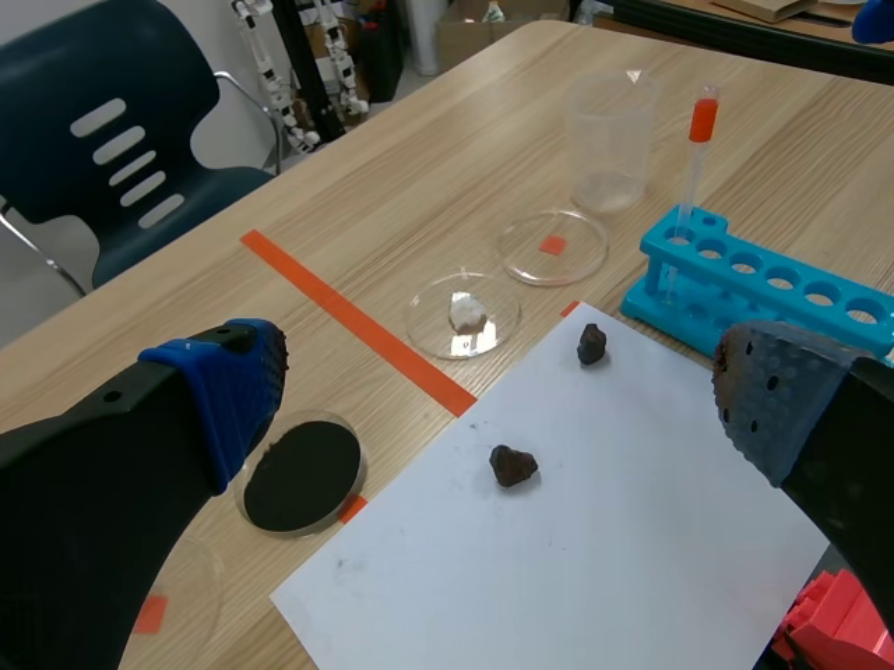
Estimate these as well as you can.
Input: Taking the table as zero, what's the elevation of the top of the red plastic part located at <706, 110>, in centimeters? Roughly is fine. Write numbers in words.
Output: sixteen centimetres
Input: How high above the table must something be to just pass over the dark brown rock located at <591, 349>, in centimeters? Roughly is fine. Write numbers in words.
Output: two centimetres
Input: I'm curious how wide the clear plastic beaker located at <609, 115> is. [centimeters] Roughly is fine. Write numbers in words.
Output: seven centimetres
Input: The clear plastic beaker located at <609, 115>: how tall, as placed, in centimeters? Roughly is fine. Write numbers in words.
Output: ten centimetres
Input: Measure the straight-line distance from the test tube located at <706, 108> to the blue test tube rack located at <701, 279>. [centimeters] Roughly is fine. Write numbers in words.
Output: thirteen centimetres
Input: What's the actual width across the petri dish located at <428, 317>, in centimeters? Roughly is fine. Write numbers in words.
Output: nine centimetres
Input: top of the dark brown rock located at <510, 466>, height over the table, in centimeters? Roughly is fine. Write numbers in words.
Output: two centimetres
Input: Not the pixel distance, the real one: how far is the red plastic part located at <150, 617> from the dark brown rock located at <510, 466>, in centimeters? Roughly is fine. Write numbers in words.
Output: twenty-three centimetres
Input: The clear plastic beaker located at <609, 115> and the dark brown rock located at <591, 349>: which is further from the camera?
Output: the clear plastic beaker
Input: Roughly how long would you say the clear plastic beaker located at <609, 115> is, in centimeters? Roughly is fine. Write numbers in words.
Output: twelve centimetres
